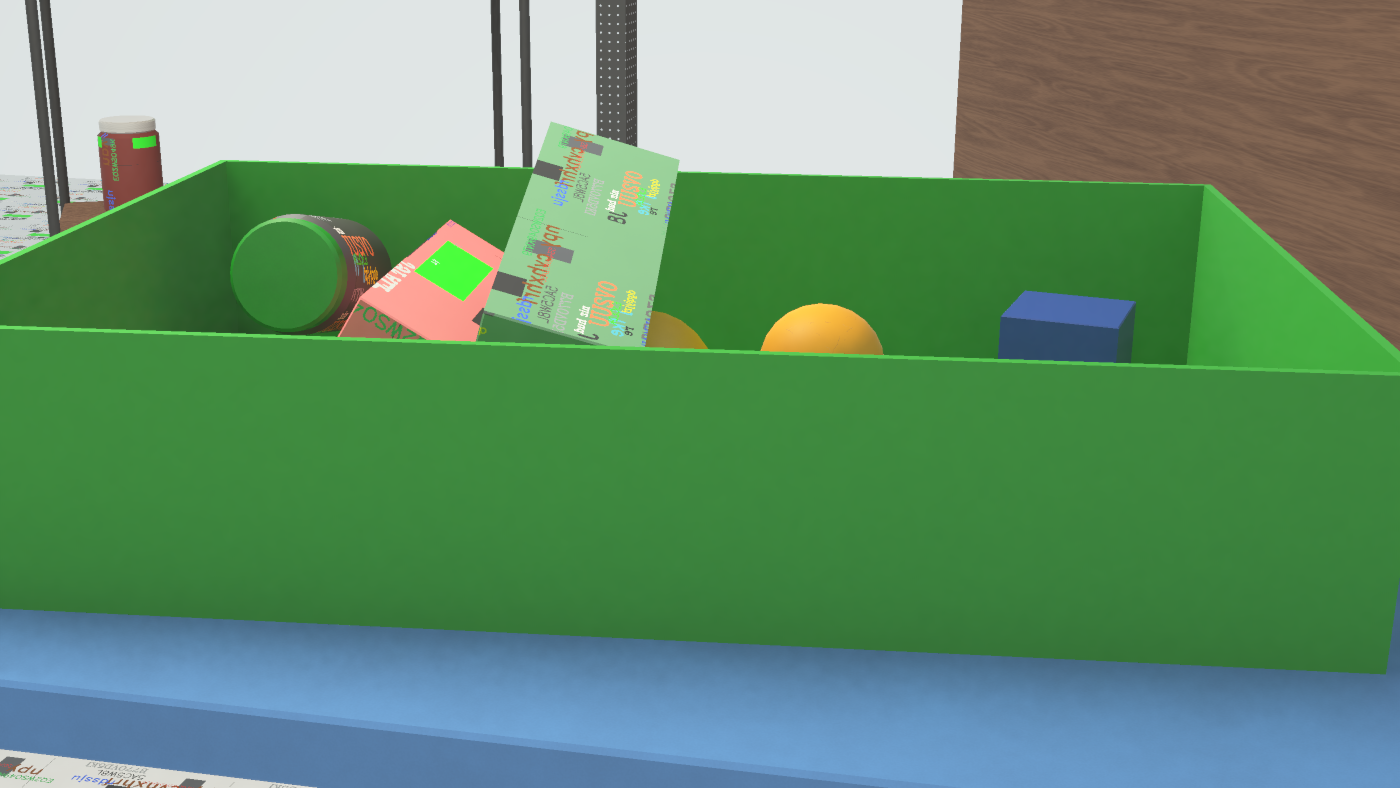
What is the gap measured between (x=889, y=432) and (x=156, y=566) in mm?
301

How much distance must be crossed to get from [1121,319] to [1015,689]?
1.075ft

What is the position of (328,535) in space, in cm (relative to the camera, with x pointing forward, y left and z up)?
(67.7, 14.8, -5.7)

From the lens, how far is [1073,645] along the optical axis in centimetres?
66.2

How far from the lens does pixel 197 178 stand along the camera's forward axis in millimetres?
999

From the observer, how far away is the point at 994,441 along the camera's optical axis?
64.1 cm

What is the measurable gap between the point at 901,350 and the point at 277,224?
37.9 cm

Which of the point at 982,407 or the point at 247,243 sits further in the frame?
the point at 247,243

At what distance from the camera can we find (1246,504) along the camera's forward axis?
2.098 ft

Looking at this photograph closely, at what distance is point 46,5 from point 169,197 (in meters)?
1.434

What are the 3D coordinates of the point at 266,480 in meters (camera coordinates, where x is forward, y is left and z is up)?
(0.672, 0.172, -0.034)

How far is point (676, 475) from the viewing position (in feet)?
2.153

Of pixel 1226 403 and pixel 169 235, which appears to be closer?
pixel 1226 403

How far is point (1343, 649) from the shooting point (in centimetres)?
65.3

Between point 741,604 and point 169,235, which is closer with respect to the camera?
point 741,604

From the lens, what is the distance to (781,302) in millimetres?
1039

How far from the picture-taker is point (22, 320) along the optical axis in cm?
79.2
